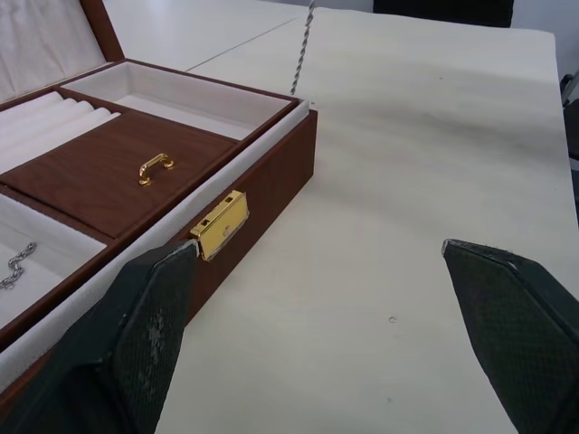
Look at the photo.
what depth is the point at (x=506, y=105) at About 35.3cm.
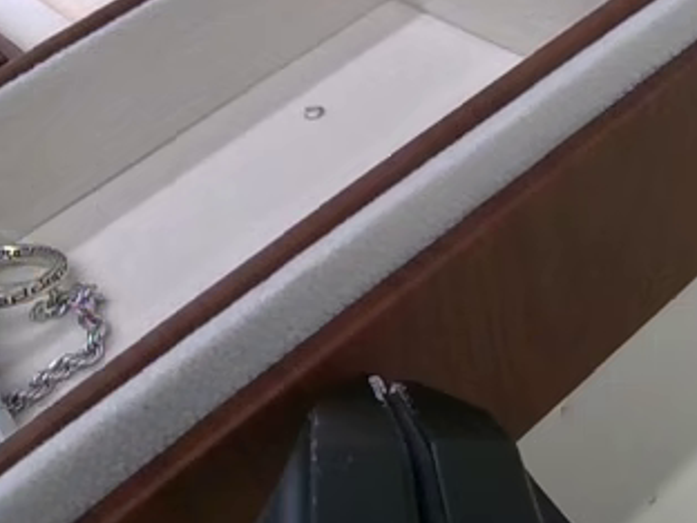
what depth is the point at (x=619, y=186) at About 11.5cm.
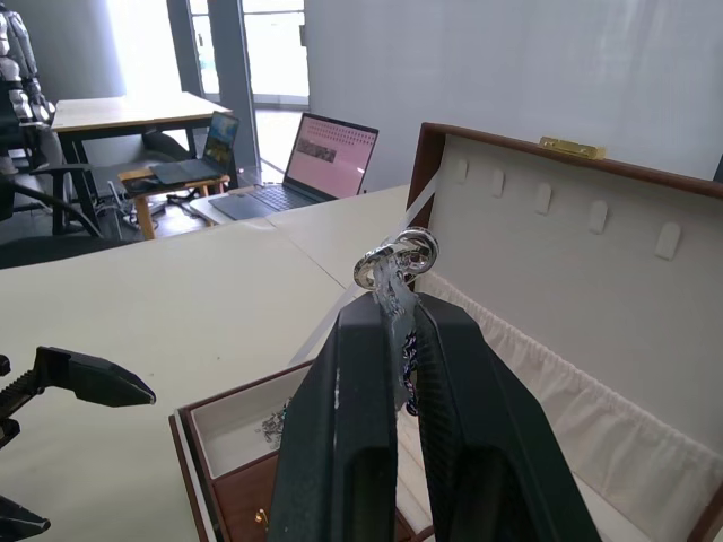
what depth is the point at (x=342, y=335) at About 7.5cm.
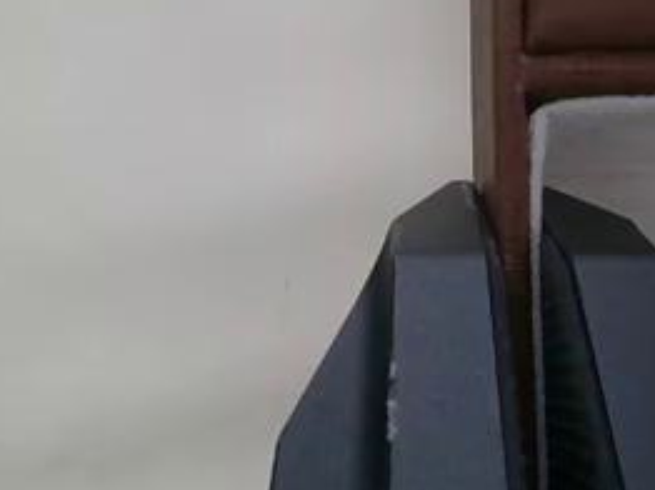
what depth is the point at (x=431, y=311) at About 7.0cm.
